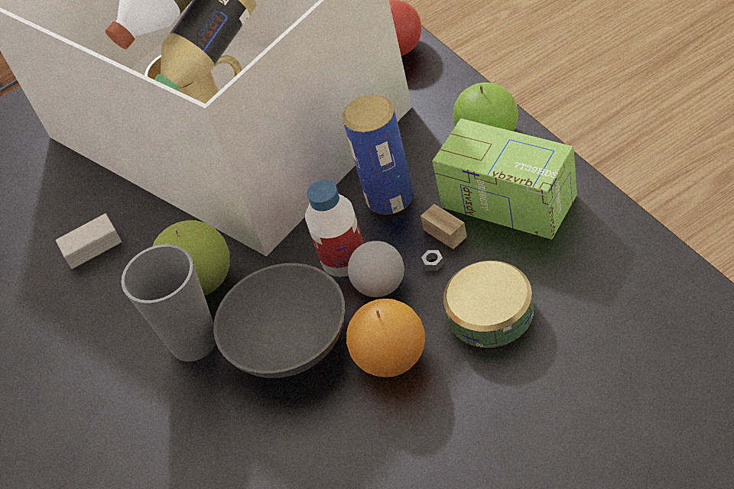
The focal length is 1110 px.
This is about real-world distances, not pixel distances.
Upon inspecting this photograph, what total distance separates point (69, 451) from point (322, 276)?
299 mm

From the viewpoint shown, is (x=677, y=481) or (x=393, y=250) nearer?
(x=677, y=481)

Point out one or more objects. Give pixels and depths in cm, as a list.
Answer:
- block (88, 241): 122.3 cm
- cup (176, 310): 104.4 cm

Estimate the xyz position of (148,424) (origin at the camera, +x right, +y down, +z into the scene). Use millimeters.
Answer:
(-213, 176, 1078)

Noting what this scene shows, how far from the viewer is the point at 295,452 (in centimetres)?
102.6

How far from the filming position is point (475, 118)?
1185mm

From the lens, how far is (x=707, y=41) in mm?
2553

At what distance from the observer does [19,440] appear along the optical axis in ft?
3.595

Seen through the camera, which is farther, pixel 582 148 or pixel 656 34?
pixel 656 34

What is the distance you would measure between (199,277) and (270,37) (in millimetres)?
399

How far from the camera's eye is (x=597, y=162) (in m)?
2.381

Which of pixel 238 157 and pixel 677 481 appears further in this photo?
pixel 238 157

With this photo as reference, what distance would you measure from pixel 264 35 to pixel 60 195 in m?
0.323

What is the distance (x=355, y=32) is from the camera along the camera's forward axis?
1155 millimetres

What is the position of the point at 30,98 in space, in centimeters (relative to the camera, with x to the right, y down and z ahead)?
(-40.4, -17.5, 133.0)

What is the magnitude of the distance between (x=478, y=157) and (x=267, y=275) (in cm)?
24.5

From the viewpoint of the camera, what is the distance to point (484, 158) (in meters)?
1.117

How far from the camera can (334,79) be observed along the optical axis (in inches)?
45.64
